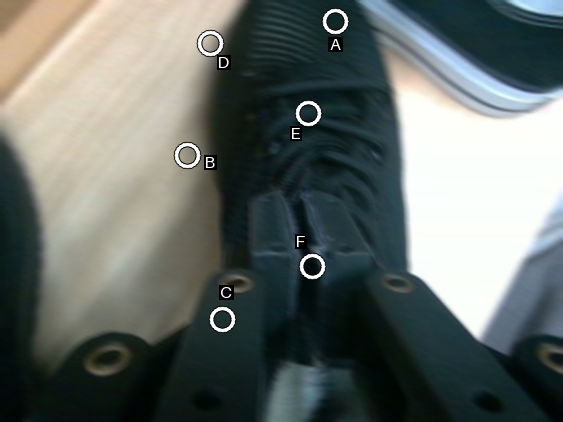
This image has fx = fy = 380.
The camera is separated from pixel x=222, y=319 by 0.065 meters.
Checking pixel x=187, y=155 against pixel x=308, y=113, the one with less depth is pixel x=308, y=113.
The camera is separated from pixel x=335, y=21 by 0.194 meters.
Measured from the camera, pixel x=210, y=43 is 0.228 meters away.
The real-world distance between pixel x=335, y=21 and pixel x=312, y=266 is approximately 0.154 meters.
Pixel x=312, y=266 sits 0.086 meters from the camera.
